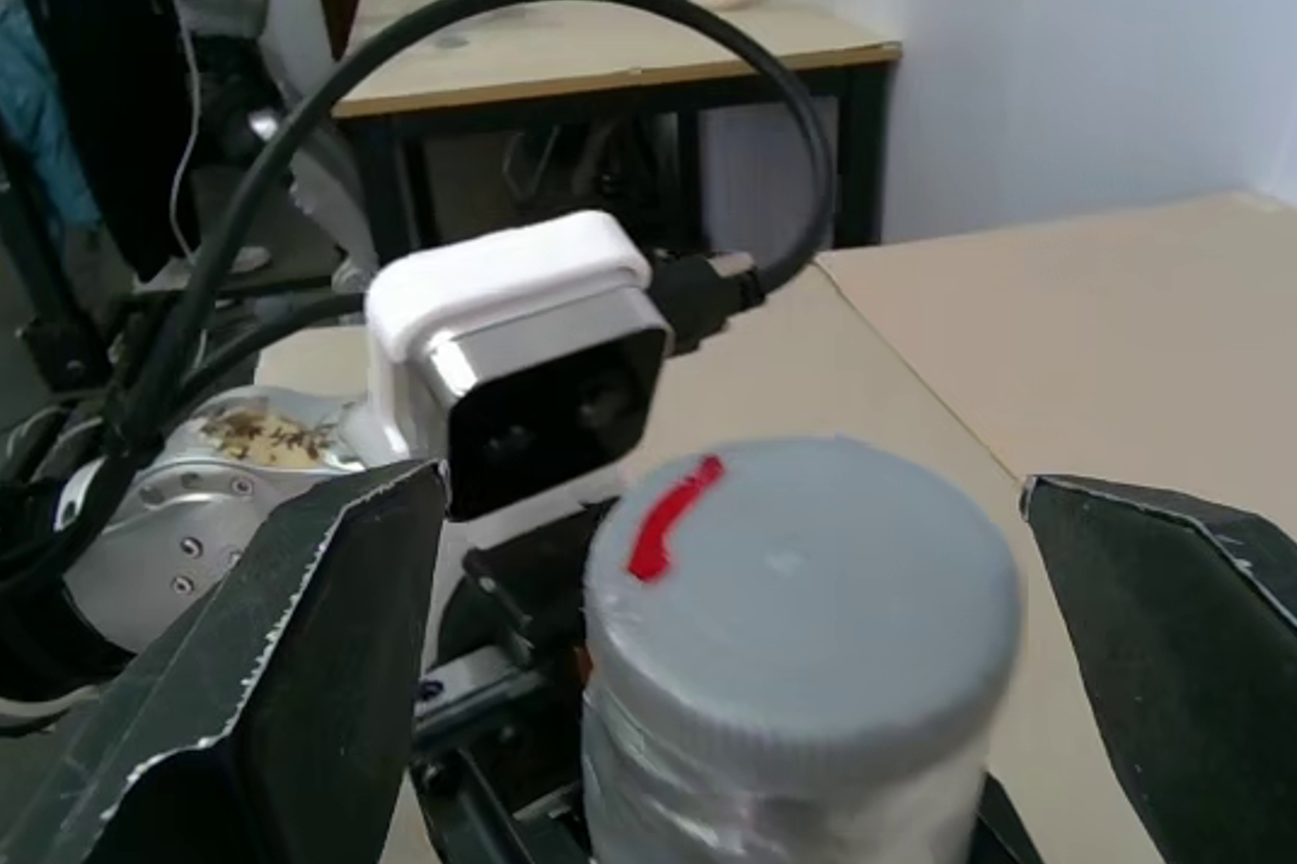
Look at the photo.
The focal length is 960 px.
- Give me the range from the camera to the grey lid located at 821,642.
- Roughly 3.5 in.
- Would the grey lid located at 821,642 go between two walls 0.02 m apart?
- No.
